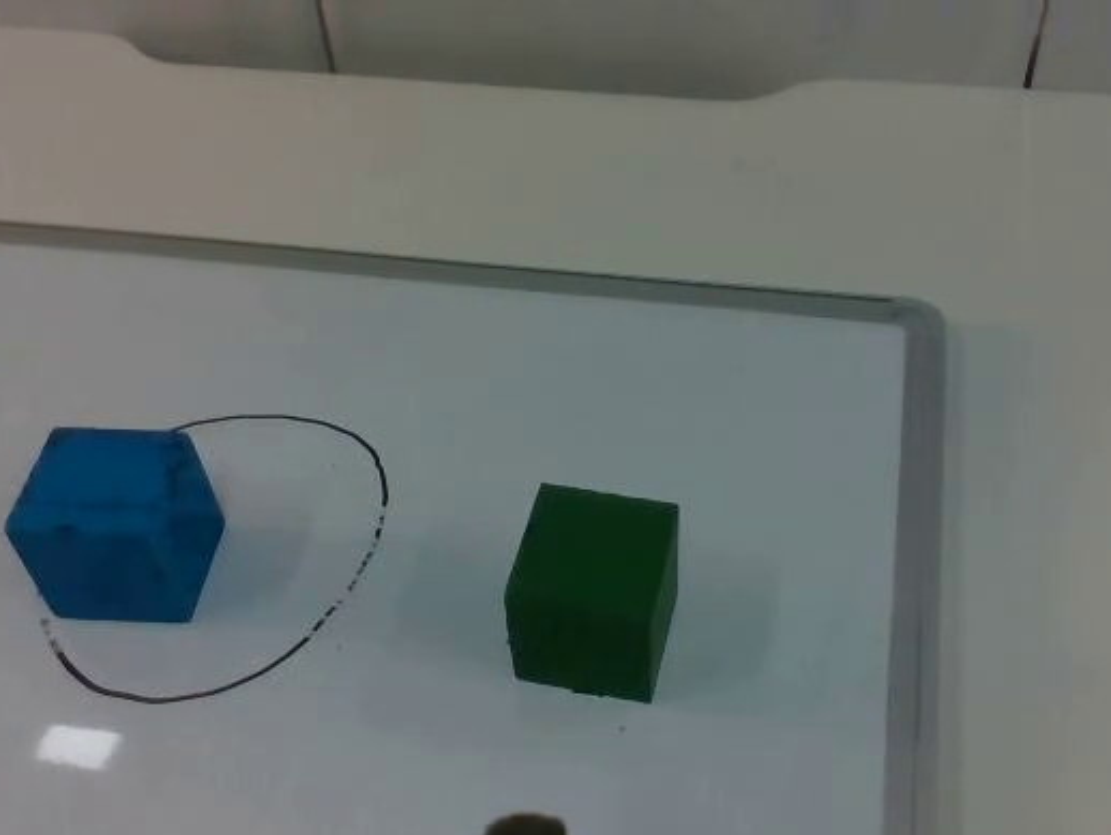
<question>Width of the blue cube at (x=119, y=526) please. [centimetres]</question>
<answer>In reality, the blue cube at (x=119, y=526) is 7.6 centimetres wide.</answer>
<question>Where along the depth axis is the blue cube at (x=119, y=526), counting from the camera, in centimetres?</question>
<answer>The depth of the blue cube at (x=119, y=526) is 42.9 centimetres.</answer>
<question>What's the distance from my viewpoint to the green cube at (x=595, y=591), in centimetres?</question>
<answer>The green cube at (x=595, y=591) lies at roughly 40.5 centimetres from the camera.</answer>
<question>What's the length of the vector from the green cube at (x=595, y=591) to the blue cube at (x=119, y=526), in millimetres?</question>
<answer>The green cube at (x=595, y=591) and the blue cube at (x=119, y=526) are 159 millimetres apart.</answer>
